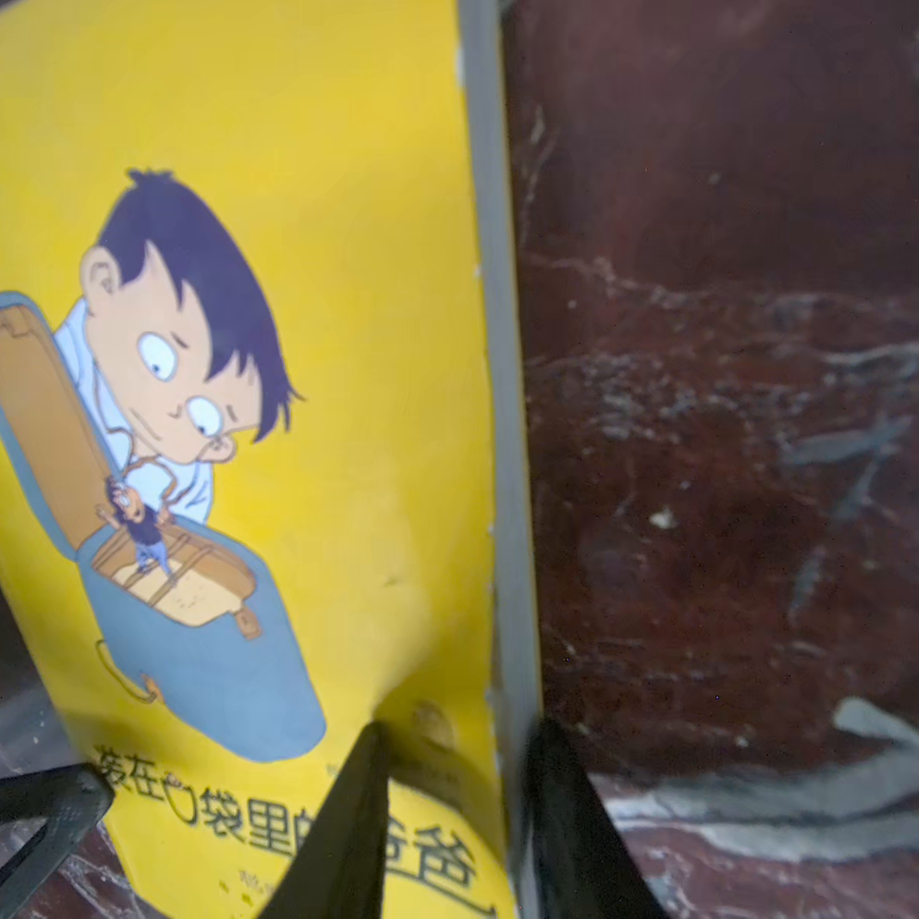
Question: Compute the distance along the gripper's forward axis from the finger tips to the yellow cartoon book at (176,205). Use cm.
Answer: 1.9 centimetres

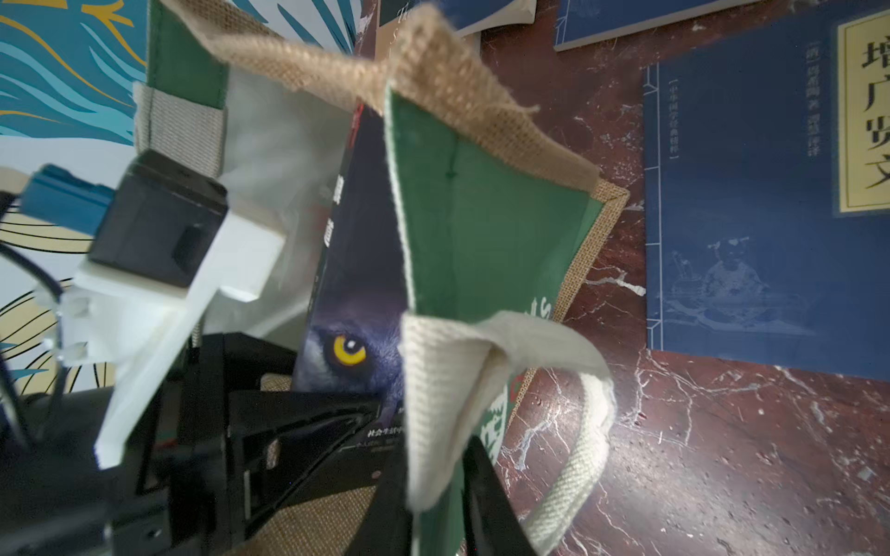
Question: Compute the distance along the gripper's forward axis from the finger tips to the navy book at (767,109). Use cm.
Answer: 14.1 centimetres

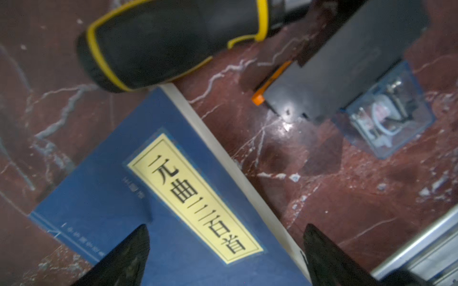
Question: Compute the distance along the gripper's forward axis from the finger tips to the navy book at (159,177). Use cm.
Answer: 1.2 centimetres

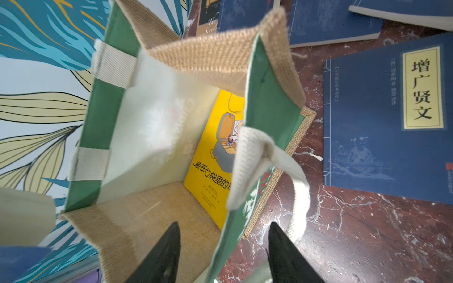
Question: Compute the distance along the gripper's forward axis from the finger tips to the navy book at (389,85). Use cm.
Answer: 15.7 centimetres

